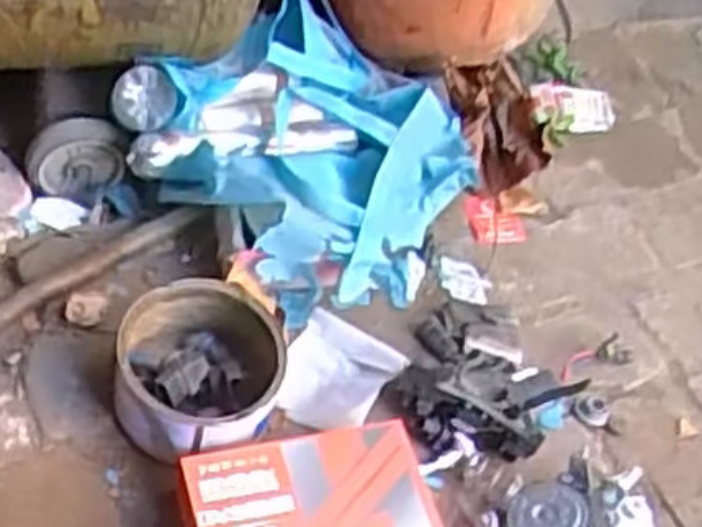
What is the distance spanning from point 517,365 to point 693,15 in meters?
0.768

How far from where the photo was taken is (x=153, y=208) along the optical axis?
115.6 centimetres

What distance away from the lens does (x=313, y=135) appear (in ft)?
3.974

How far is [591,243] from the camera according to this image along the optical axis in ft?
4.122

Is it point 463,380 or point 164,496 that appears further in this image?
point 463,380

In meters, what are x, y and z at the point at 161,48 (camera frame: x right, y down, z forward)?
(-0.188, -0.213, 1.060)

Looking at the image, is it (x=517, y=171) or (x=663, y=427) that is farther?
(x=517, y=171)

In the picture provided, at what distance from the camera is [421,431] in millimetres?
1042

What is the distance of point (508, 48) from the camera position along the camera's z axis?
135.3 cm

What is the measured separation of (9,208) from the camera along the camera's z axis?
43.36 inches

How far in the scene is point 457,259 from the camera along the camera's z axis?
3.964ft

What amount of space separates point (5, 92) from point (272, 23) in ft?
1.020

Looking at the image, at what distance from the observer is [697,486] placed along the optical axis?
1076 millimetres

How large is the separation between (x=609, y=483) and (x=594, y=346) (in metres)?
0.198

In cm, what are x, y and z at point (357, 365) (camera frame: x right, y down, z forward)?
(0.6, 10.1, 107.3)

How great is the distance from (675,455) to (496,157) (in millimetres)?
389

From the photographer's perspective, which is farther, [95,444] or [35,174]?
[35,174]

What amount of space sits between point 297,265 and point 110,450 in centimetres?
26.4

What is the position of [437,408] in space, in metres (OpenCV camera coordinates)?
(0.082, 0.139, 1.045)

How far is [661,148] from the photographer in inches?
54.81

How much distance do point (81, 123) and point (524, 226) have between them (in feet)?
1.679

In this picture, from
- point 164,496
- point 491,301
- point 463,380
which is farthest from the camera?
point 491,301

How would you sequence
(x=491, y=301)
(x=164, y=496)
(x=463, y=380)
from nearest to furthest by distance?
(x=164, y=496)
(x=463, y=380)
(x=491, y=301)
